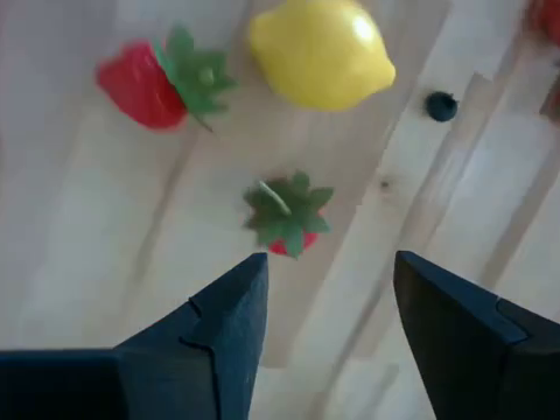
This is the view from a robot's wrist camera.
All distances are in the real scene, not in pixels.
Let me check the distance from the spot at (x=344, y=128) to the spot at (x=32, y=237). 14.5 cm.
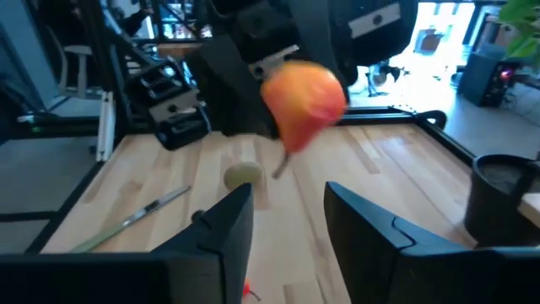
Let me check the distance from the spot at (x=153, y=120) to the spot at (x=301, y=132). 11.5 cm.
